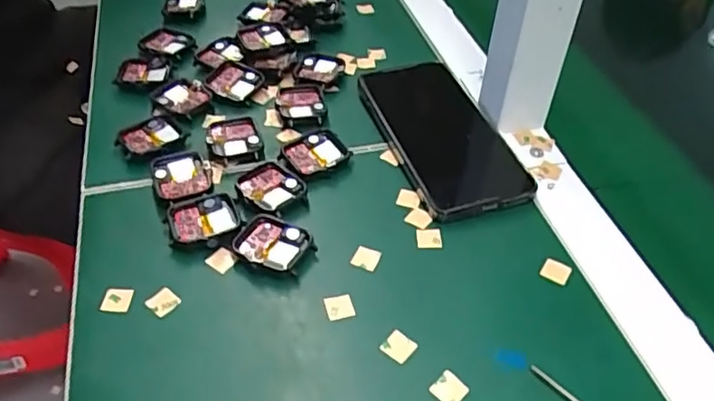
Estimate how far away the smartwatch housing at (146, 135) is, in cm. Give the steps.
Edge pixels: (121, 149), (178, 125)
Real size ≈ 4.6 cm
Apparent size = √((178 − 121)² + (149 − 125)²) = 62 px
Focal length ≈ 610 px
Depth = focal length × real size / apparent size = 610 × 4.6 / 62 = 45.3 cm
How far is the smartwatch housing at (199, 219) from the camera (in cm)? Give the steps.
Edge pixels: (166, 219), (242, 219)
Real size ≈ 4.9 cm
Apparent size = 242 − 166 = 76 px
Depth = focal length × real size / apparent size = 610 × 4.9 / 76 = 39.3 cm
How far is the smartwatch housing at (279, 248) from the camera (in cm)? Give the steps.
Edge pixels: (248, 222), (317, 250)
Real size ≈ 4.6 cm
Apparent size = √((317 − 248)² + (250 − 222)²) = 74 px
Depth = focal length × real size / apparent size = 610 × 4.6 / 74 = 37.9 cm
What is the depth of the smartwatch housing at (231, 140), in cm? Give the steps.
Edge pixels: (205, 142), (263, 142)
Real size ≈ 4.3 cm
Apparent size = 263 − 205 = 58 px
Depth = focal length × real size / apparent size = 610 × 4.3 / 58 = 45.2 cm
